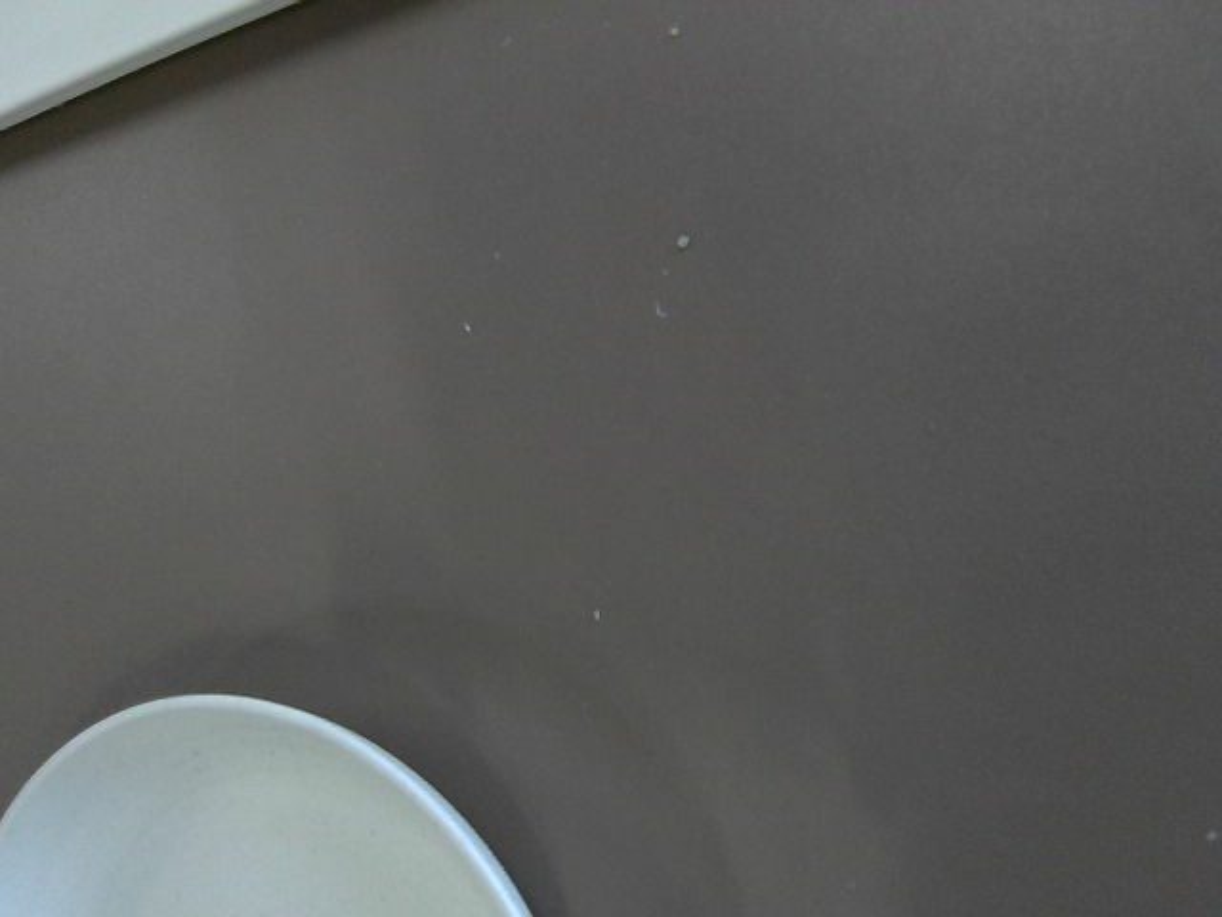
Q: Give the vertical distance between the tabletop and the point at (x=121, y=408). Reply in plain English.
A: It's 0.000 metres up.
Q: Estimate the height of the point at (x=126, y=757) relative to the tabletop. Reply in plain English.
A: It's 0.020 metres up.
